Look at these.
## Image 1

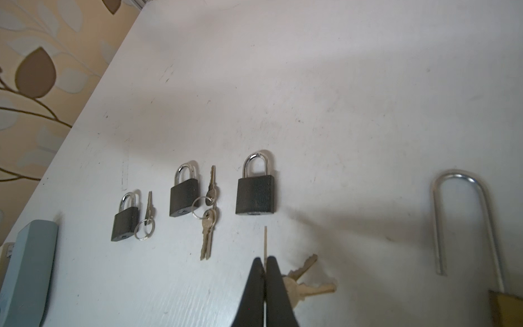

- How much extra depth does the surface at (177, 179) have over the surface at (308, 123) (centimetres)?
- 4.6 centimetres
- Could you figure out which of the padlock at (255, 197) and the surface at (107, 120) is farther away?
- the surface at (107, 120)
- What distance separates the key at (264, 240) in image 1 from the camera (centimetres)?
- 14.6 centimetres
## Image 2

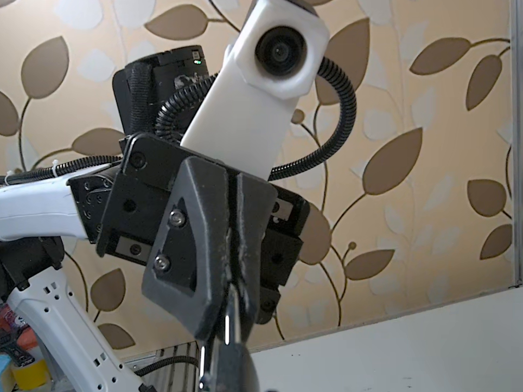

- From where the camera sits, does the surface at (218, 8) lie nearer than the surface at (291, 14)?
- no
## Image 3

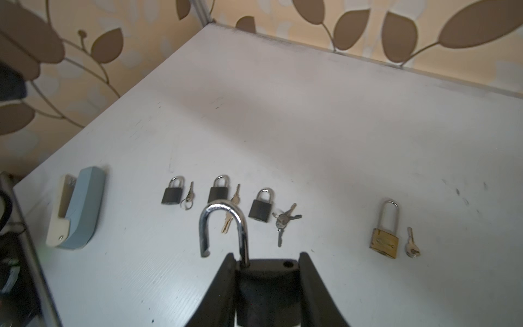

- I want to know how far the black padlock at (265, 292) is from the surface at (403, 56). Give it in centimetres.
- 51.9 centimetres
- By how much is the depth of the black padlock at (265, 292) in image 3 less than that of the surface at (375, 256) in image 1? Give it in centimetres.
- 3.1 centimetres
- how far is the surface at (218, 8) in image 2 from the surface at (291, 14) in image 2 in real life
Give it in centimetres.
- 56.1 centimetres
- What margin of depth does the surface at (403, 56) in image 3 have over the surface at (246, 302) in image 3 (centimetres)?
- 32.6 centimetres
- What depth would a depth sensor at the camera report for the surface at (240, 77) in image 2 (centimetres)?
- 16.7 centimetres
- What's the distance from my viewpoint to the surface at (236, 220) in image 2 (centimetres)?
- 14.6 centimetres
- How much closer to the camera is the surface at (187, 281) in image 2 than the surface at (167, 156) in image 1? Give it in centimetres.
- 7.7 centimetres
